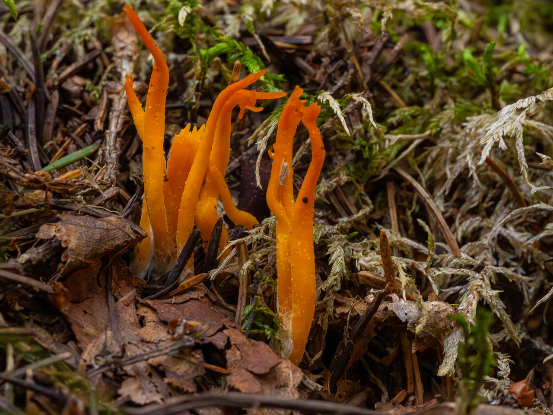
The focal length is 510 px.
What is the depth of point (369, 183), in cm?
11.9
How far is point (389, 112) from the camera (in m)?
0.13
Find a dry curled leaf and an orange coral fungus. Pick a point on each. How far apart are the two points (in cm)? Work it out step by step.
Dry curled leaf: pixel (87, 239), depth: about 8.2 cm
Orange coral fungus: pixel (296, 225), depth: about 8.5 cm
Difference across the image: about 3.4 cm
Depth difference = 8.5 - 8.2 = 0.3 cm
Straight-line distance = sqrt(difference across the image^2 + depth difference^2) = sqrt(3.4^2 + 0.3^2) = 3.4 cm
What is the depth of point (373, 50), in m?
0.12
